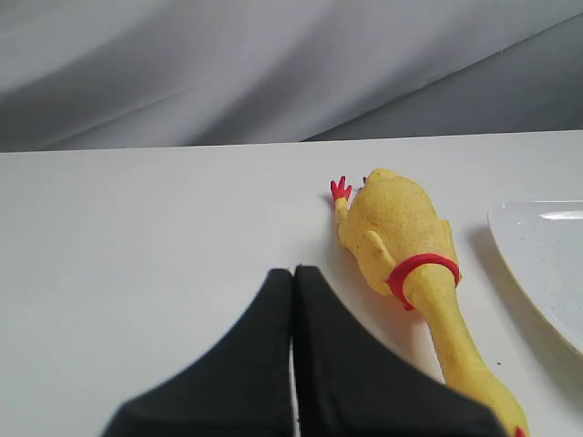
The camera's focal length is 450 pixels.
1. how much left or right till im lined up with the chicken located at [401, 232]
I need it in millimeters. No need to be exact.
81 millimeters right.
2. How far ahead of the fingertips, in the direction they point, is the chicken located at [401, 232] (millimeters)? No need to be exact.
203 millimeters.
